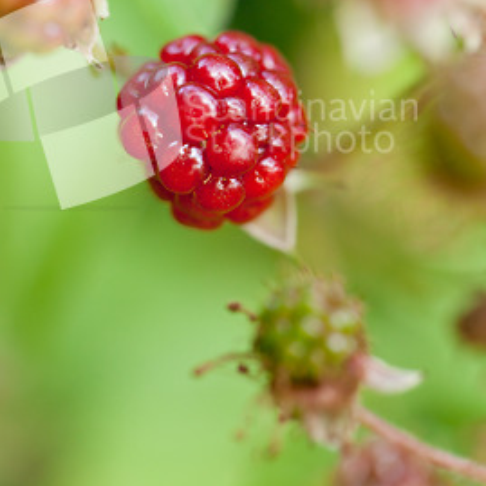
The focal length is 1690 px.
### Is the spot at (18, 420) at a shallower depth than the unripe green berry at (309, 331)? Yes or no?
no

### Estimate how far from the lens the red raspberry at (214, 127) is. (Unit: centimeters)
I'd say 13.6 cm.

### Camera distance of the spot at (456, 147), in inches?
I'd say 6.7 in.

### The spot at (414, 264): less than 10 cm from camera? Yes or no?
no

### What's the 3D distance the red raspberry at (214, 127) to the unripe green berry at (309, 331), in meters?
Approximately 0.029 m.

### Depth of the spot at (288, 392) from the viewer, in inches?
It's about 6.1 in away.

